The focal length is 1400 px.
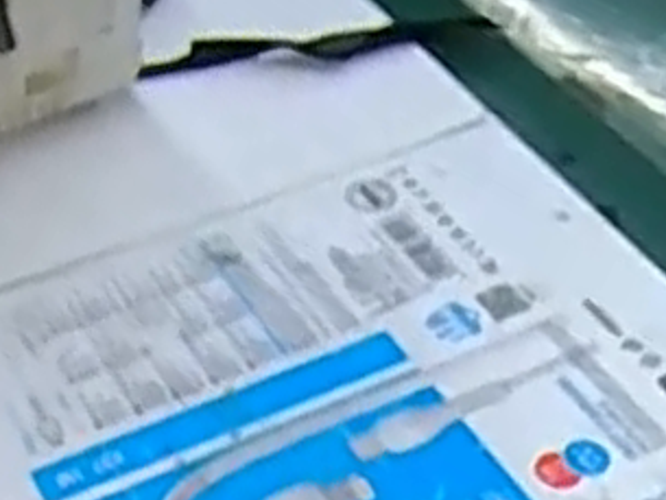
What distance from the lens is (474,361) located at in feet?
1.418

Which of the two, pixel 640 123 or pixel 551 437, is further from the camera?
pixel 640 123

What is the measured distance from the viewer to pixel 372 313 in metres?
0.445

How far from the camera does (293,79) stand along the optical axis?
1.740 ft

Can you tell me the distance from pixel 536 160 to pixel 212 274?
0.123 m

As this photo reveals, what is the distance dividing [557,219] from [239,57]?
0.137 m

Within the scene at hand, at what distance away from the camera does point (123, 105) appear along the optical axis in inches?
20.01

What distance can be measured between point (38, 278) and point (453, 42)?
0.190 m

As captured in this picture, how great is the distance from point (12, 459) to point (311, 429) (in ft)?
0.288

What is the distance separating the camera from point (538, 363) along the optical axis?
0.433m

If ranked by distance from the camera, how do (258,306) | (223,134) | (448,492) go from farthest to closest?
(223,134) > (258,306) > (448,492)

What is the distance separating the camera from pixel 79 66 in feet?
1.568

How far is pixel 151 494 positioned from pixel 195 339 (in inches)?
2.40

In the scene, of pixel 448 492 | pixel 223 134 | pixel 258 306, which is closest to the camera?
pixel 448 492

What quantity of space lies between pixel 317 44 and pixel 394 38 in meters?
0.030

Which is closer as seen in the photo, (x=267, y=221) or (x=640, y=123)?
(x=267, y=221)

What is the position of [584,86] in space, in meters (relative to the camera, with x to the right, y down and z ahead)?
(0.091, -0.059, 0.543)

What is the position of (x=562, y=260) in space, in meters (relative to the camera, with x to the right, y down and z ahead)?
(0.072, 0.004, 0.464)

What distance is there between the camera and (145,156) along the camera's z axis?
0.490 metres

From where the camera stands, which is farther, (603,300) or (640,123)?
(640,123)

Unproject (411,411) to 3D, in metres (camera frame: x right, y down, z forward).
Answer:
(0.023, 0.047, 0.415)

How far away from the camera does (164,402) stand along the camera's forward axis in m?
0.414

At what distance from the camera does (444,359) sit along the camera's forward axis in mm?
433
